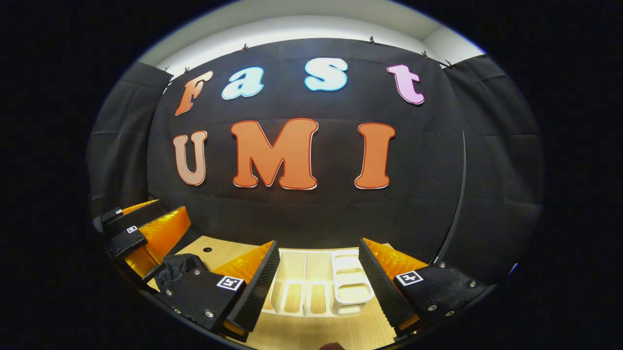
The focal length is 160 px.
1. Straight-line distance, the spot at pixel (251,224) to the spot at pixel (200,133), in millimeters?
497
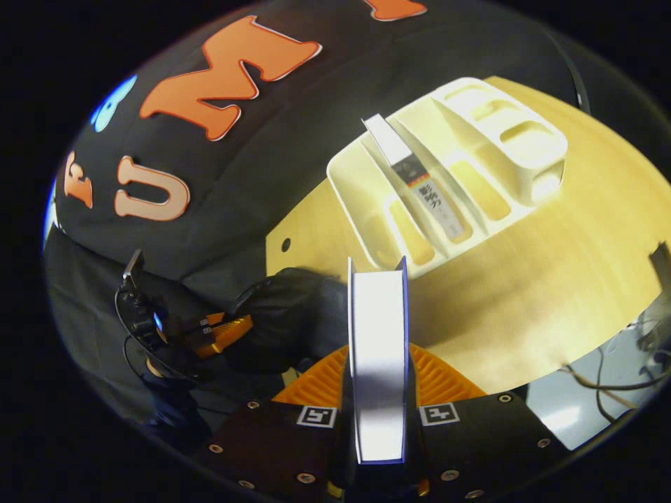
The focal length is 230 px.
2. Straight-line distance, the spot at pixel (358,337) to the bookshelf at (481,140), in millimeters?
367
